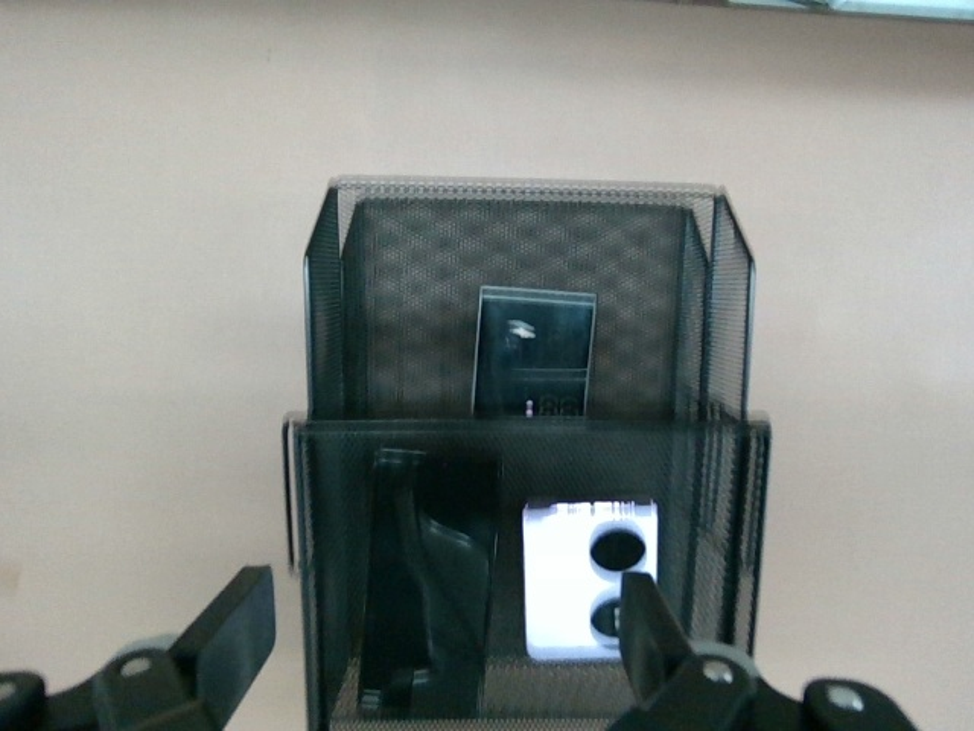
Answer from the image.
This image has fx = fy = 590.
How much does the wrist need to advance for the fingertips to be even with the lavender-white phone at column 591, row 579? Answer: about 15.9 cm
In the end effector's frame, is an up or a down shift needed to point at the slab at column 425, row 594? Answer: down
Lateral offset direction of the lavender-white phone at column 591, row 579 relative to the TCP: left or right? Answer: right
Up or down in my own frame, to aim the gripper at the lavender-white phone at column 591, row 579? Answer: down
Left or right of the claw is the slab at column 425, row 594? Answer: left
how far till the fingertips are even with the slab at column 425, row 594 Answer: about 17.6 cm
